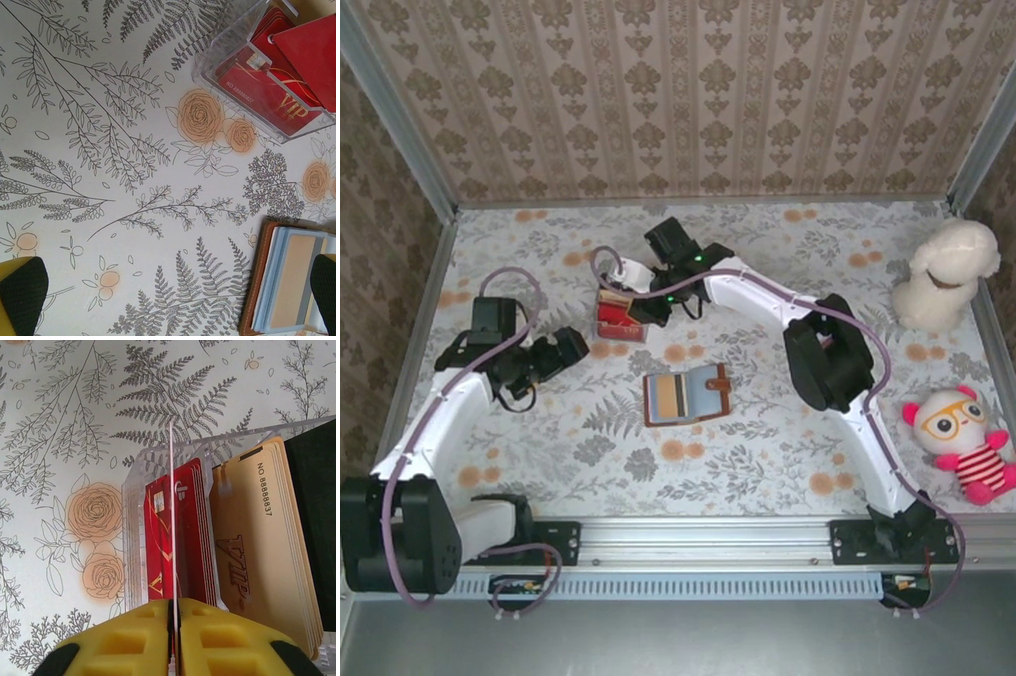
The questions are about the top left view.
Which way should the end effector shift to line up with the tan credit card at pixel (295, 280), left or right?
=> right
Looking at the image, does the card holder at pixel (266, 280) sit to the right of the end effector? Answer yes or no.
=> yes
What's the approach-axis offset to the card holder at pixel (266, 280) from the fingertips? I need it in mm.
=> 100mm
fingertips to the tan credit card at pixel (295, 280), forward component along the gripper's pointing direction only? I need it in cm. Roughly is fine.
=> 11cm
